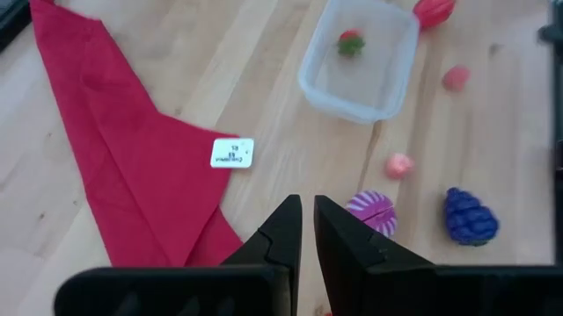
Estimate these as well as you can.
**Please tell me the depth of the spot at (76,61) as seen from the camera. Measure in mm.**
354 mm.

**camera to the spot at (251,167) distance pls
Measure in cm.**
33.3 cm.

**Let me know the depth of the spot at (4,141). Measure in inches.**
12.7 in.

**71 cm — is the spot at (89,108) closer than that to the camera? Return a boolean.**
True

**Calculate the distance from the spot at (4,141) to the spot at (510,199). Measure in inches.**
23.5 in.

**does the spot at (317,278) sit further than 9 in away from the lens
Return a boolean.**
True

